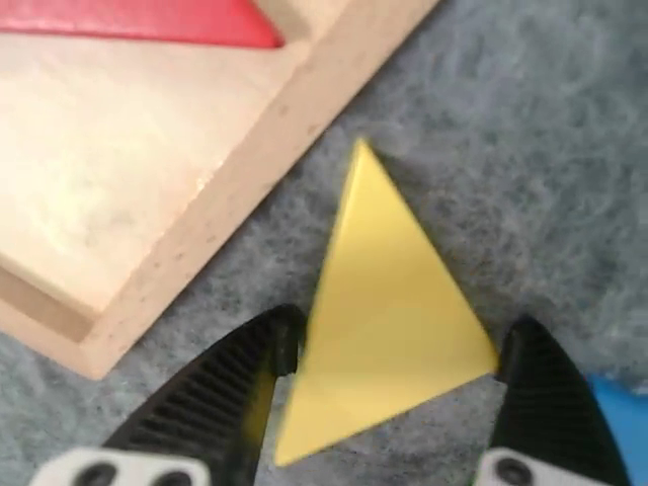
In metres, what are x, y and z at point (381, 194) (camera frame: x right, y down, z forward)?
(0.014, -0.010, 0.102)

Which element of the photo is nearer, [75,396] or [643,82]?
[643,82]

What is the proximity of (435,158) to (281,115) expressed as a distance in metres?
0.04

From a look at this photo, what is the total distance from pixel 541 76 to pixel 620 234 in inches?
1.71

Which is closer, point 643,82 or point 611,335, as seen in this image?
point 643,82

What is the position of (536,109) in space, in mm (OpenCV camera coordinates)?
(45, -27, 96)

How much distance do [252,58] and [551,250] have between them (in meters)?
0.08

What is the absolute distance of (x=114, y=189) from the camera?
4.33 inches

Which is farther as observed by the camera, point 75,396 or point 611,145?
point 75,396

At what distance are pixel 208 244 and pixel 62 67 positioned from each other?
0.05 m

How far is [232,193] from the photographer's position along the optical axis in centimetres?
10.4

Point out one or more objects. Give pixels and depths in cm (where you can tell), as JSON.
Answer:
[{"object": "yellow triangle", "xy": [381, 324]}, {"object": "tray", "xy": [243, 172], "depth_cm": 10.1}]

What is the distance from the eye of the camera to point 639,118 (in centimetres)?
9.5

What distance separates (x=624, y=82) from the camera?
92 millimetres

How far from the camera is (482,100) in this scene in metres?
0.10

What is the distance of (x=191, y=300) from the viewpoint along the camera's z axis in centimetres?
12.6

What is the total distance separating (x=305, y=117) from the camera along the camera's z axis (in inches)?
3.72

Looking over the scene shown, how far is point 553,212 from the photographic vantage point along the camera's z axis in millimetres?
106
